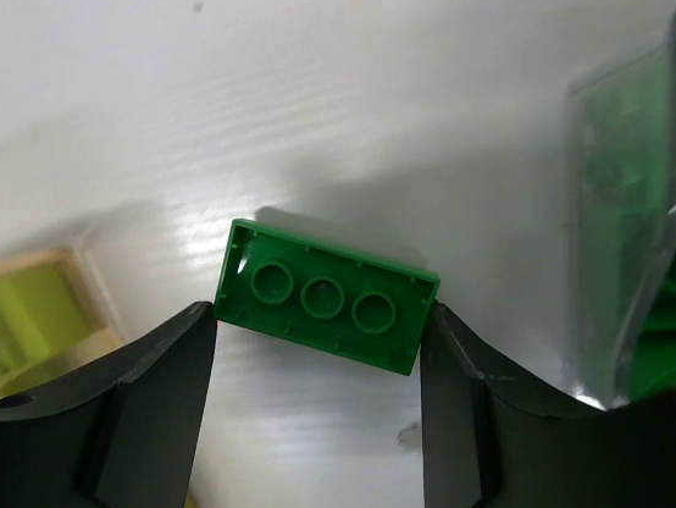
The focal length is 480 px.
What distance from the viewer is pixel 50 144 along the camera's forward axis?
16.2cm

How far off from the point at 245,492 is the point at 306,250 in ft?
0.33

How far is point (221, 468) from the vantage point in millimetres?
178

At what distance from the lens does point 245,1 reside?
0.472 feet

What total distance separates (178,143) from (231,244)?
41mm

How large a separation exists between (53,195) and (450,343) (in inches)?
5.70

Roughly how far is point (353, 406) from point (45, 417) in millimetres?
116

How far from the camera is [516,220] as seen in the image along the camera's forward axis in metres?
0.14

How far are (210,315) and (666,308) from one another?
4.77 inches

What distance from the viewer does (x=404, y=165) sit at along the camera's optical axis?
147 mm

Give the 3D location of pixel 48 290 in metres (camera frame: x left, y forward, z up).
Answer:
(0.098, 0.158, -0.012)

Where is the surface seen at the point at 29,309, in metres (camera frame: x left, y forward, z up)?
(0.100, 0.151, -0.018)

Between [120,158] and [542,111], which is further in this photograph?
[120,158]

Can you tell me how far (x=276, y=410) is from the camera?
0.17 metres

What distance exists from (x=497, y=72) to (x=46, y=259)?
0.16 m

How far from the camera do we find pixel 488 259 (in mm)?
148

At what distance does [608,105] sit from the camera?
0.442 ft

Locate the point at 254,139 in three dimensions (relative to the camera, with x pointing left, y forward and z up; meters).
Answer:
(0.027, 0.152, 0.036)

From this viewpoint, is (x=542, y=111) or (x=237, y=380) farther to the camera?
(x=237, y=380)

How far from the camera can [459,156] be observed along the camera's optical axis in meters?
0.14
